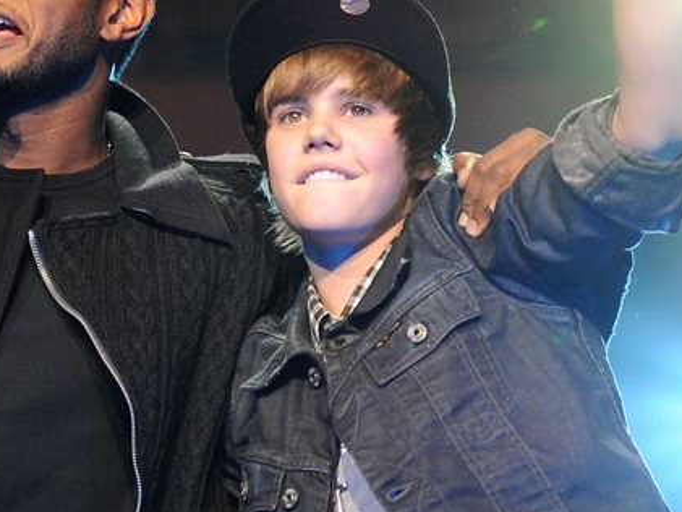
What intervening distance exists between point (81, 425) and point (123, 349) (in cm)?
14

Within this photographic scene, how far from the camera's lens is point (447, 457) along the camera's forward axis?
6.68 ft

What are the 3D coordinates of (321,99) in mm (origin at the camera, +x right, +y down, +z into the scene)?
(-31, -242, 2338)

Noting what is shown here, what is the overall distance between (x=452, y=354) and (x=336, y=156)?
363 mm

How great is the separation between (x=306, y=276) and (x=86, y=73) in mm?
552

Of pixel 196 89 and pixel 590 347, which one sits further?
pixel 196 89

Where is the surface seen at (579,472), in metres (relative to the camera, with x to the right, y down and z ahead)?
(0.31, 0.29, 1.98)

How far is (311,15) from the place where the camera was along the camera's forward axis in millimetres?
2431

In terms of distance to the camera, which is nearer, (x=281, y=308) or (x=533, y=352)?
(x=533, y=352)

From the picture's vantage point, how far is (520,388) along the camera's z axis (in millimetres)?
2055

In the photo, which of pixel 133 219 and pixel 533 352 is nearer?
pixel 533 352

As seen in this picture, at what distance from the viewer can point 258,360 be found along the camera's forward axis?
7.83 ft

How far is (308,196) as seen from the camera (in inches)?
87.9

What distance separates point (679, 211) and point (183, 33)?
456 cm

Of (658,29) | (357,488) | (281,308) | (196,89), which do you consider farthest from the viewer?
(196,89)

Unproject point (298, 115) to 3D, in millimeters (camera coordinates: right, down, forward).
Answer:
(-67, -218, 2349)

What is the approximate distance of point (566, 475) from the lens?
1.97 meters

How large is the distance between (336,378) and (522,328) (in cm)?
29

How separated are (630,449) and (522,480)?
0.55 ft

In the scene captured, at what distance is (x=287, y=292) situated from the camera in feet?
8.49

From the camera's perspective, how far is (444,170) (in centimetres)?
236

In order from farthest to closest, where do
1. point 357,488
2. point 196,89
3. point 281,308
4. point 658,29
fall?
point 196,89 > point 281,308 > point 357,488 > point 658,29

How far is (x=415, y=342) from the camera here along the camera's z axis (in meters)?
2.13
